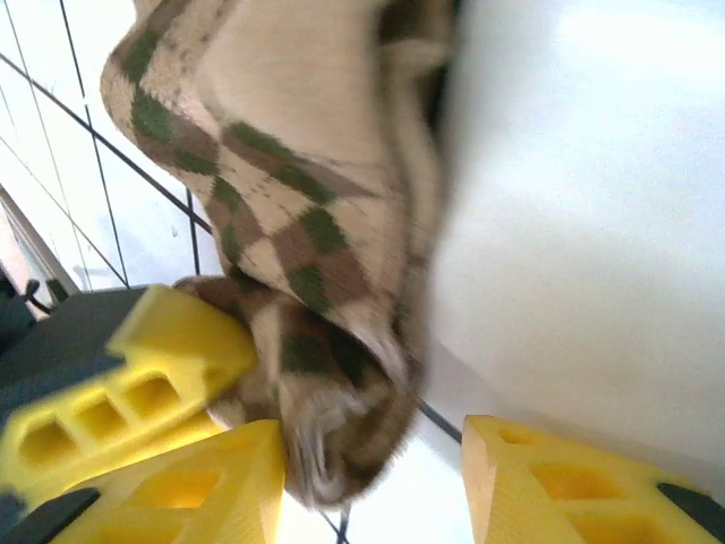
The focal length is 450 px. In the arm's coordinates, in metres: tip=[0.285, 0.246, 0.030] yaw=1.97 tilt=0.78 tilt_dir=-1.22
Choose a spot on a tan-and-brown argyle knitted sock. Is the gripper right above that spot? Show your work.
Tan-and-brown argyle knitted sock: pixel (280, 107)
Going straight down, the gripper lands at: (371, 442)
Gap right in the image ≈ -0.020 m
Gap up in the image ≈ 0.065 m
Image right, in the arm's axes = (cos(yaw), sin(yaw)) = (cos(1.97), sin(1.97)) = (-0.389, 0.921)
Image up, in the arm's axes = (-sin(yaw), cos(yaw)) = (-0.921, -0.389)
Move = gap right × image right + gap up × image up = -0.020 × (-0.389, 0.921) + 0.065 × (-0.921, -0.389) = (-0.052, -0.044) m
New position = tip + move = (0.285, 0.246) + (-0.052, -0.044) = (0.233, 0.202) m
Distance to move = √((-0.052)² + (-0.044)²) = 0.068 m
Lined up (within 0.02 m)? 0.068 ≥ 0.02, so no
